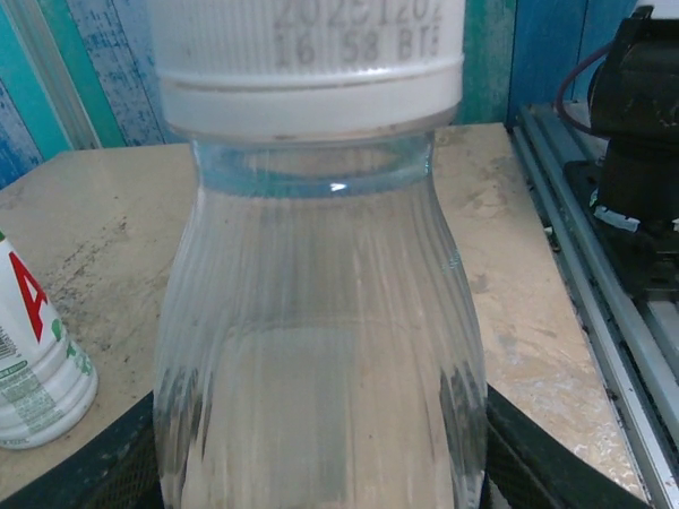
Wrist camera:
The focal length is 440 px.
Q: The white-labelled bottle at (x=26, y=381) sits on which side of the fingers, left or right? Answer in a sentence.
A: Relative to the gripper, the white-labelled bottle at (x=26, y=381) is on the left.
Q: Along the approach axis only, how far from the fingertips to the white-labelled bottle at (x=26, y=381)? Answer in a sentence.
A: The white-labelled bottle at (x=26, y=381) lies ahead of the gripper tips, along the gripper axis, by 11 centimeters.
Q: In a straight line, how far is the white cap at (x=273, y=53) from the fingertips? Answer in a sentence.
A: The distance separating the white cap at (x=273, y=53) from the fingertips is 7 centimeters.
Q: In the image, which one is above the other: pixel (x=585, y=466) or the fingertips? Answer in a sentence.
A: The fingertips appear above pixel (x=585, y=466) in the image.
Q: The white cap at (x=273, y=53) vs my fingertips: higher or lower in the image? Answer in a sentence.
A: In the image, the white cap at (x=273, y=53) appears higher than the fingertips.
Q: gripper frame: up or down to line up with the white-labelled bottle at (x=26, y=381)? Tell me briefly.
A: It's down.
